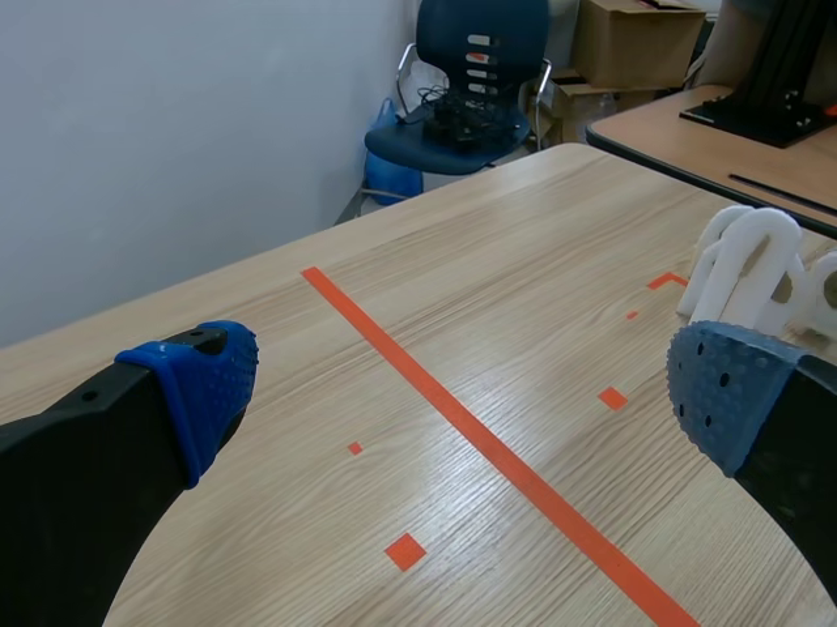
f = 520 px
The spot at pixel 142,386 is 27.0 cm above the table.
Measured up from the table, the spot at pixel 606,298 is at 0.0 cm.
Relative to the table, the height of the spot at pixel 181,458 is 25.1 cm.
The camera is 33.2 cm above the table.
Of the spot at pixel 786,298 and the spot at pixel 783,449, the spot at pixel 783,449 is higher.
